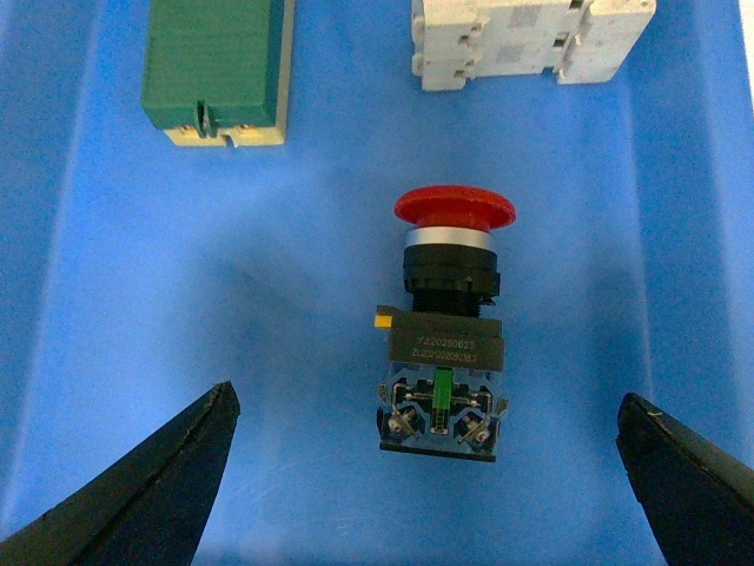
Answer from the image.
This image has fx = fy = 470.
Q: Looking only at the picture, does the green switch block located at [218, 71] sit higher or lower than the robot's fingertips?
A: higher
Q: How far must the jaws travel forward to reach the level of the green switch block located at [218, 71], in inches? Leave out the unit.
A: 3.7
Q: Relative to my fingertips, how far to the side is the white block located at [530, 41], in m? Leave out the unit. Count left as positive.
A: -0.044
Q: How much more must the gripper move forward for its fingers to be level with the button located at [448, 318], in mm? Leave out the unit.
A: 32
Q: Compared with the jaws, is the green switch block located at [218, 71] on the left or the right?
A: left
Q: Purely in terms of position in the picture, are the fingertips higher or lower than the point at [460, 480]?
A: higher
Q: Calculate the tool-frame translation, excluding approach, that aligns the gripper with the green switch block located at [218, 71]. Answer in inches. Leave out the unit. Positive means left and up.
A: [2.4, 2.1]
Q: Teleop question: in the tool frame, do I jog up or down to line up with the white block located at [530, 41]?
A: up
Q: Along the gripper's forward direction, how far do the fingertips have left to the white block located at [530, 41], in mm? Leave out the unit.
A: 104
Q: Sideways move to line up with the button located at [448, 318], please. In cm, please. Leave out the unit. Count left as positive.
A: -1.1
